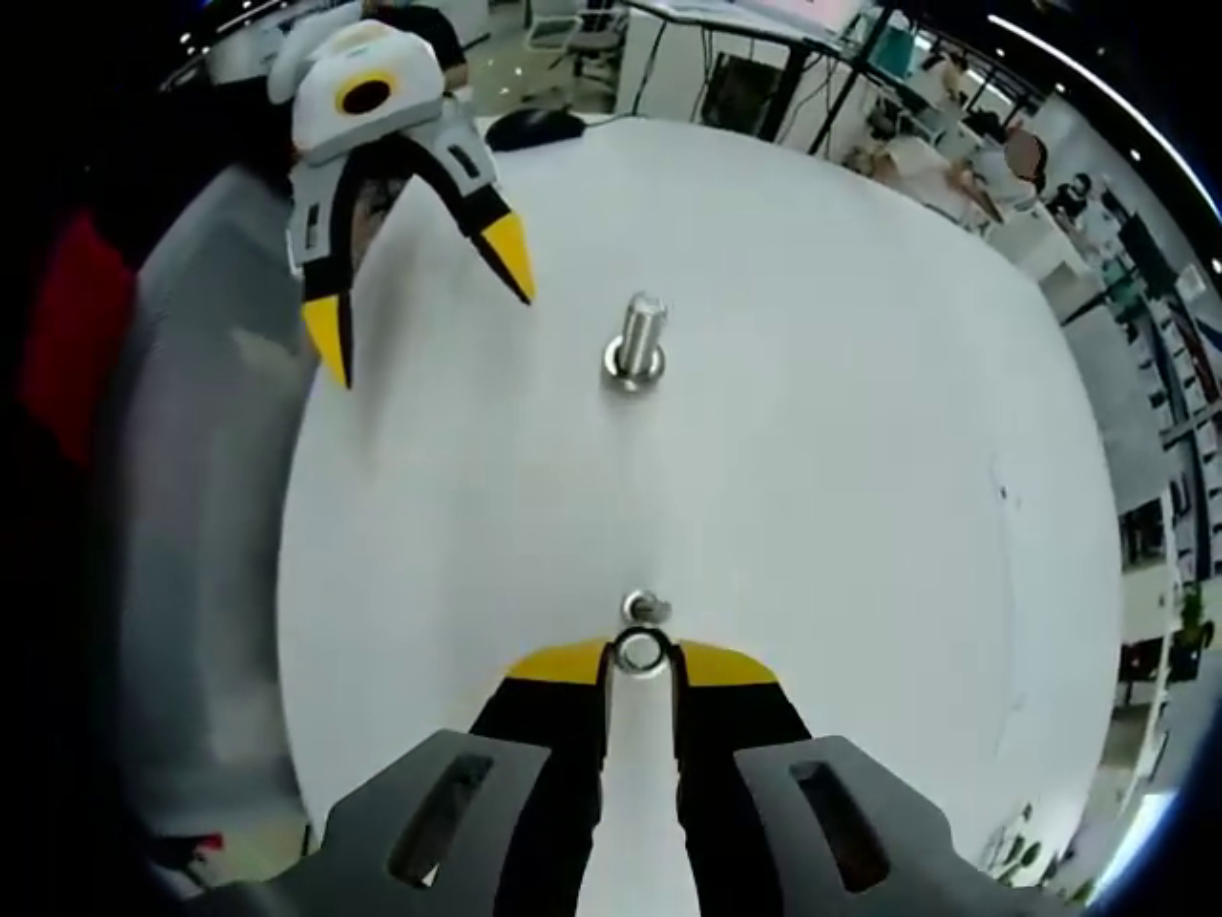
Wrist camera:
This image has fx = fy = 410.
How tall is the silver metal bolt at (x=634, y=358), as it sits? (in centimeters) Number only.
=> 6.7
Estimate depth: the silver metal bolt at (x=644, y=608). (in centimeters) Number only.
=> 19.3
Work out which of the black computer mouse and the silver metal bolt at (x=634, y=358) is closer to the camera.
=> silver metal bolt
